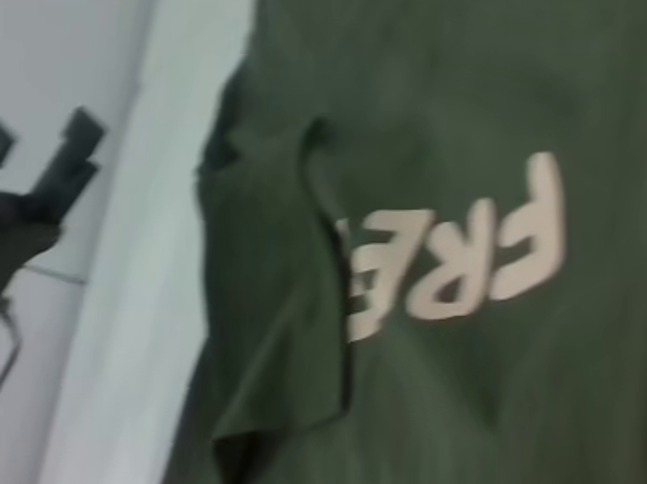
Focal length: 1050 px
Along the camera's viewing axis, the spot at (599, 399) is 300 mm out.
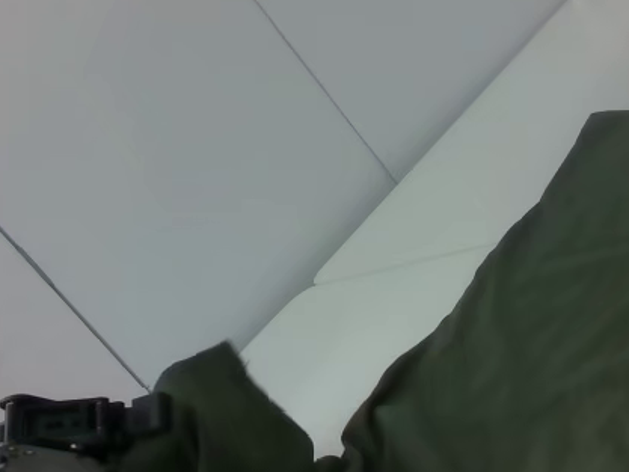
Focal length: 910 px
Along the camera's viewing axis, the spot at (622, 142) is 690 mm out.
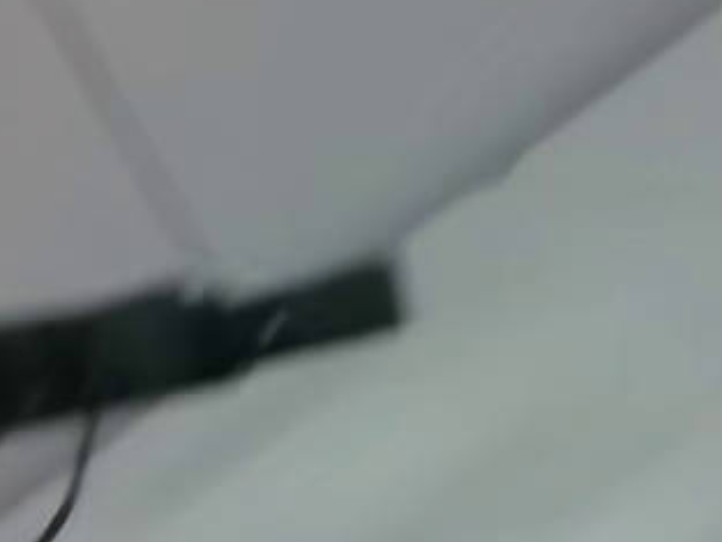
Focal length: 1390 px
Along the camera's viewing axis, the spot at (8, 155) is 871 mm out.
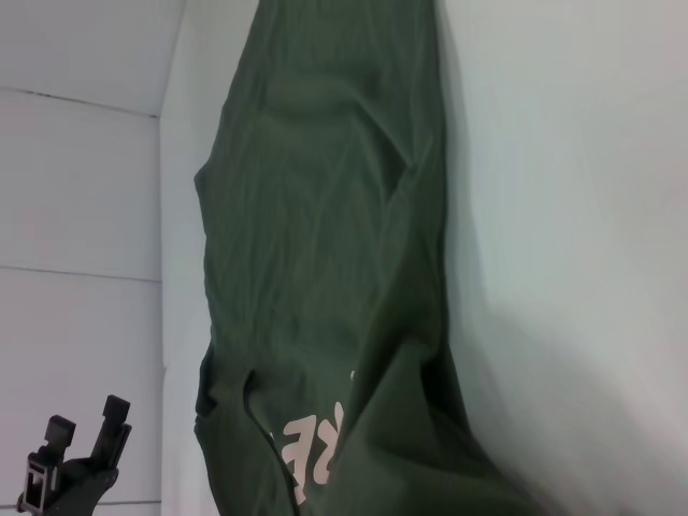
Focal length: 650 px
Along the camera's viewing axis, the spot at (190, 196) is 990 mm out.
